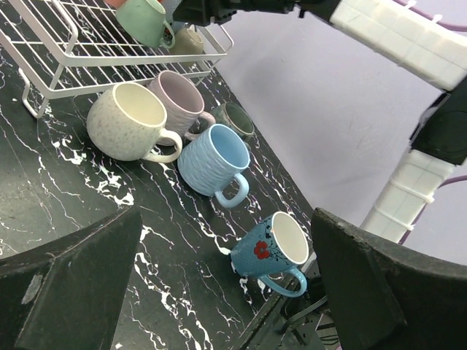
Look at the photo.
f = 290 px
What distance along the pointing axis separates the jaws from the cream mug at (127, 118)?
(A) 59 cm (B) 20 cm (C) 34 cm (D) 103 cm
(B) 20 cm
In which lateral direction, left or right, does the lilac mug at (188, 98) sit relative to the gripper?
(A) right (B) left
(B) left
Find the left/right offset of the dish rack at (70, 47) relative to the tips of the gripper.
(A) right 17 cm (B) left 17 cm
(B) left 17 cm
Say whether the arm needs to shift left or right to align with the cream mug at (127, 118).
(A) left (B) right
(A) left
Fingertips to the blue flower mug at (274, 247), what's the distance?
(A) 26 cm (B) 18 cm
(A) 26 cm
How much more must the gripper move forward for its fingers to be level with the dish rack at (70, 47)?
(A) 11 cm (B) 22 cm (C) 6 cm (D) 3 cm
(B) 22 cm
